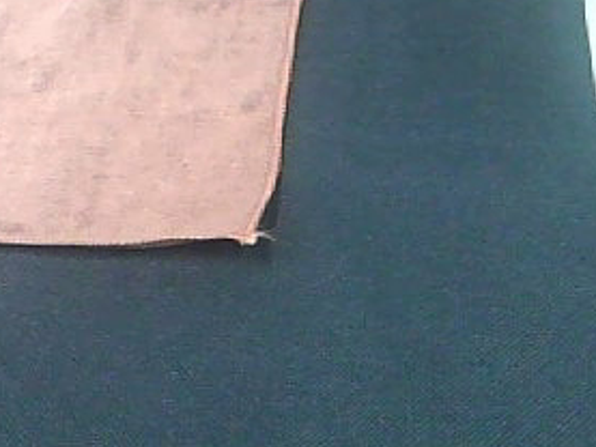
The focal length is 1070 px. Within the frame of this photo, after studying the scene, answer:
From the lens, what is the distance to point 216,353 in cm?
42.2

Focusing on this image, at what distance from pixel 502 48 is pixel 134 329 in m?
0.23

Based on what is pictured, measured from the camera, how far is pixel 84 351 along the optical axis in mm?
424

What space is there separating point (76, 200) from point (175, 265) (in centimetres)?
5.8

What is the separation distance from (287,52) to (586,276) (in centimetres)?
17.9

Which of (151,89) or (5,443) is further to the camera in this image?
(151,89)

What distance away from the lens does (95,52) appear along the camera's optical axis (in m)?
0.53

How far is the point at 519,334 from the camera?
1.393 ft

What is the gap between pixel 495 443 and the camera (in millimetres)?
396

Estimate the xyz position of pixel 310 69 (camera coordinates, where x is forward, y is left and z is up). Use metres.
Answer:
(0.518, -0.006, 0.074)

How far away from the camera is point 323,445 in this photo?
397mm

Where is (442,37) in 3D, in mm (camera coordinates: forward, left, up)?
(528, -70, 90)

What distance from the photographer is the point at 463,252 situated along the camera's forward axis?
17.67 inches

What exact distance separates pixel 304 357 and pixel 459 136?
134 mm

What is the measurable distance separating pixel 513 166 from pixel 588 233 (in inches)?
1.79

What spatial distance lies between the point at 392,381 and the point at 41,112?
0.21m

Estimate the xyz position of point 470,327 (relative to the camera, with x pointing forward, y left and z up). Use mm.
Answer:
(426, -67, -41)

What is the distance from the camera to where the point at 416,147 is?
1.592ft

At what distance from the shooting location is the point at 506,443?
0.40 meters
